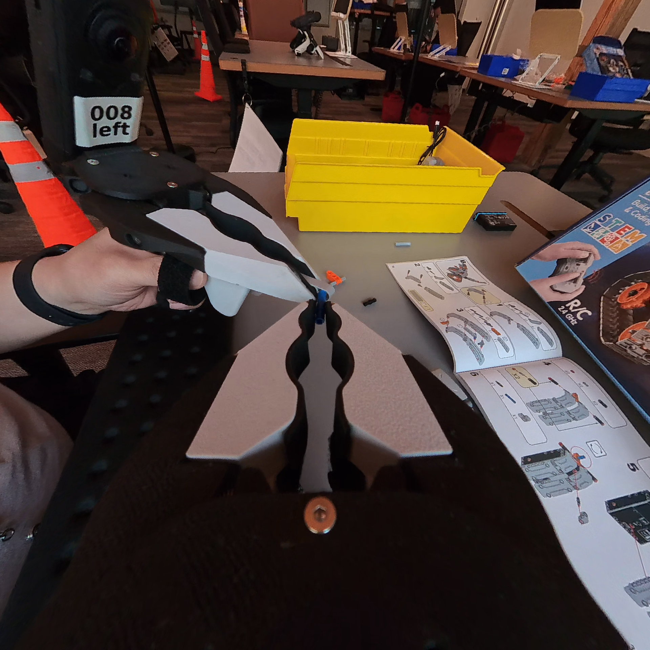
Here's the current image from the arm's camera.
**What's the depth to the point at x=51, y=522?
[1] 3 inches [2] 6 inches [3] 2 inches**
2

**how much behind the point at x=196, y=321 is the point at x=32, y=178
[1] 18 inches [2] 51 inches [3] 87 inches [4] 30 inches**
4

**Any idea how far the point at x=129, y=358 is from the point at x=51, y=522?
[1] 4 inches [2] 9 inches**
1

